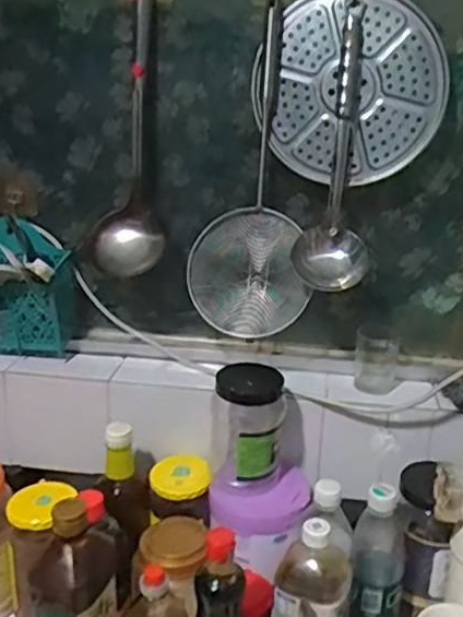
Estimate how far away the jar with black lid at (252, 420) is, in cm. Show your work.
Opposite edges: (249, 362), (247, 480)
Physical size ≈ 15.1 cm
Apparent size = √((249 − 247)² + (480 − 362)²) = 118 px
Focal length ≈ 650 px
Depth = focal length × physical size ÷ apparent size = 650 × 15.1 ÷ 118 = 83.2 cm
